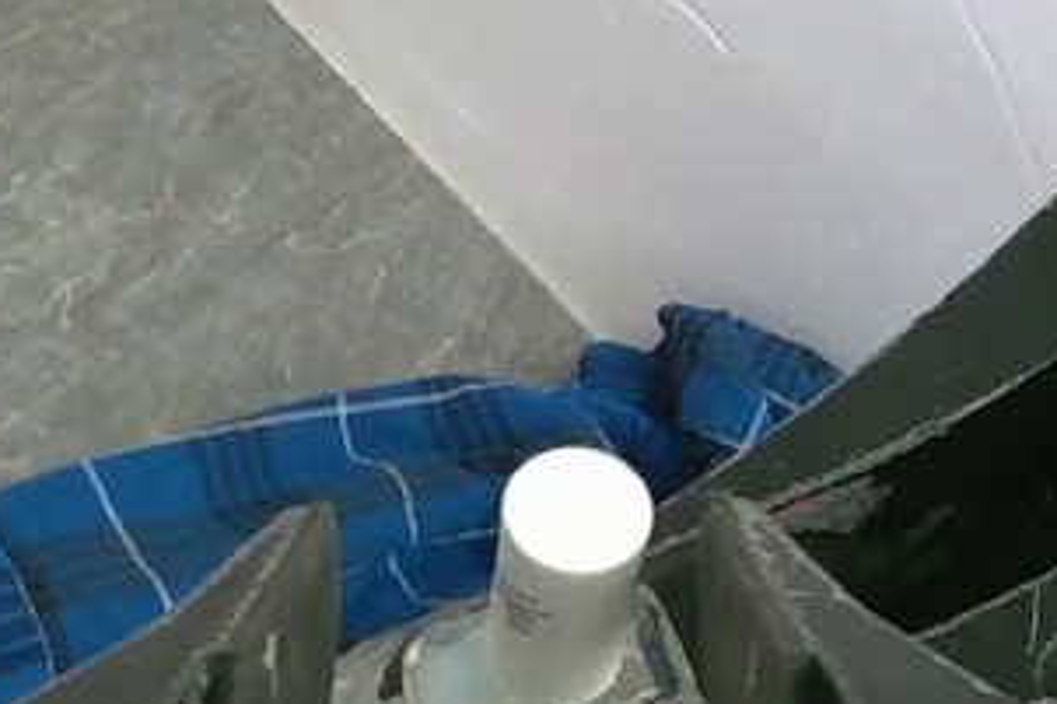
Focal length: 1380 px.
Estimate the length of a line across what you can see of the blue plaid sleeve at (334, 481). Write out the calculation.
Real span: about 10.9 cm
Edge pixels: (312, 401), (376, 631)
Apparent span = sqrt((376 - 312)^2 + (631 - 401)^2) = 239 px
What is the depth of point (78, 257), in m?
0.672
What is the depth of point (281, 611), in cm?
11.8
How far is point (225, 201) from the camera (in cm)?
73.9
